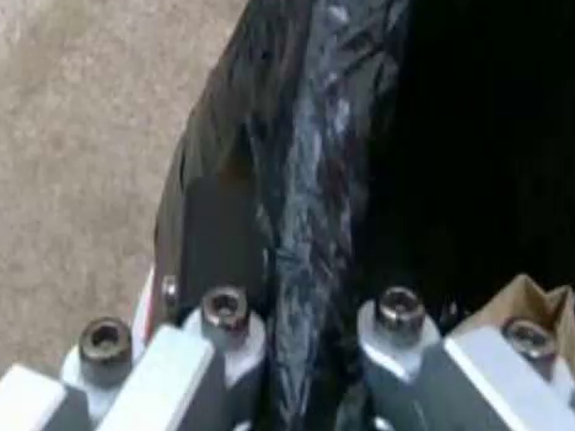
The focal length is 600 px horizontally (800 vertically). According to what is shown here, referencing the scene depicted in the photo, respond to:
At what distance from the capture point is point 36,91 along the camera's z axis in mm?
497

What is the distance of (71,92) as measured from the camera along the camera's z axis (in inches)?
19.94

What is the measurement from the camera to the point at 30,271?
434mm

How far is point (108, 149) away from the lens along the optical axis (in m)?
0.49

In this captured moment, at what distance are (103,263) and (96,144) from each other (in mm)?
86

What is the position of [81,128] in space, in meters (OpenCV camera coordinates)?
(-0.177, -0.056, 0.494)

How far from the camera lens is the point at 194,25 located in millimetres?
572

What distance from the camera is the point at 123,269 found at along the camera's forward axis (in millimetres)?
454

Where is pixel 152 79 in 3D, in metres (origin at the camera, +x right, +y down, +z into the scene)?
(-0.124, -0.094, 0.535)

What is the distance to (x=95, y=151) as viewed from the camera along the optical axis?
0.49m

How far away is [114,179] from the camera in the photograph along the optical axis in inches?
19.04

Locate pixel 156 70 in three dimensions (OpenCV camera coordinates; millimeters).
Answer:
(-122, -100, 540)

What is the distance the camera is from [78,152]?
1.592 ft
